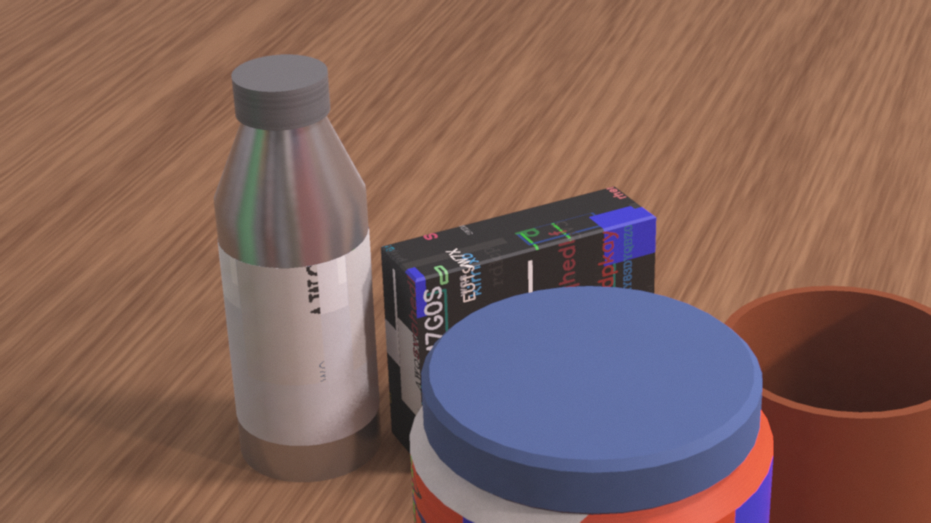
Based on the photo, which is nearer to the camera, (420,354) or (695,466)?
(695,466)

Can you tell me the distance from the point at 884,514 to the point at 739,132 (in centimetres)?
35.9

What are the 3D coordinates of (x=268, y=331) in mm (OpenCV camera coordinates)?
(-63, 23, 571)

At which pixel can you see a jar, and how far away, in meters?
[590, 415], 0.404 meters

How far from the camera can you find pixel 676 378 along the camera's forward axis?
1.366ft

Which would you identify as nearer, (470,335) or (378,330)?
(470,335)

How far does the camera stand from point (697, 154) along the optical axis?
0.815 metres

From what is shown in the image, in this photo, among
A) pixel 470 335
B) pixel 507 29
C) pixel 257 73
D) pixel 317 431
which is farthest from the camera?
pixel 507 29

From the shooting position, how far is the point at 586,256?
59.3 cm

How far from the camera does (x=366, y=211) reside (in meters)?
0.574

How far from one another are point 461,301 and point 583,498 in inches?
7.54

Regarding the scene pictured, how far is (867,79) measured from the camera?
0.885 m

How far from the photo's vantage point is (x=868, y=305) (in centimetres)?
54.5

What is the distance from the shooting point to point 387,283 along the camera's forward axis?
0.589 m

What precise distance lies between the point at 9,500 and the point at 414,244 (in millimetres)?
161

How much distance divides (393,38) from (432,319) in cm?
40.4

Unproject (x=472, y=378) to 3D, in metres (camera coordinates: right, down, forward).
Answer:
(0.002, 0.028, 0.419)

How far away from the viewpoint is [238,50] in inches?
37.14
